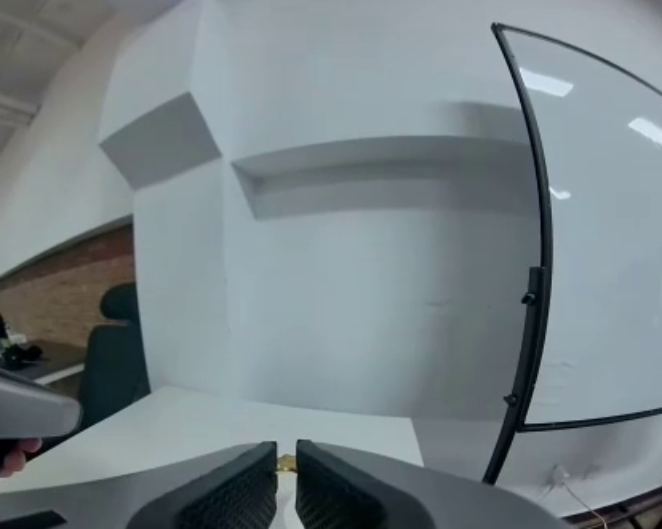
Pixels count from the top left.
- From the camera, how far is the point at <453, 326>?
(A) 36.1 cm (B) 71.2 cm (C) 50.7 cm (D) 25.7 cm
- B
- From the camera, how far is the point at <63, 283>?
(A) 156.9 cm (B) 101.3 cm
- B
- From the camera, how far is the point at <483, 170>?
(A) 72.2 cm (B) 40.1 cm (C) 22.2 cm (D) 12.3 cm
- A
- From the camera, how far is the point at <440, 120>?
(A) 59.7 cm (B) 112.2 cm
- A
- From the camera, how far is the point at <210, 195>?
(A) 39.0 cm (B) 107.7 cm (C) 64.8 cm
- C
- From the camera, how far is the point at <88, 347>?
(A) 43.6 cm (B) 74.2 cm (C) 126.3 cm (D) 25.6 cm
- B
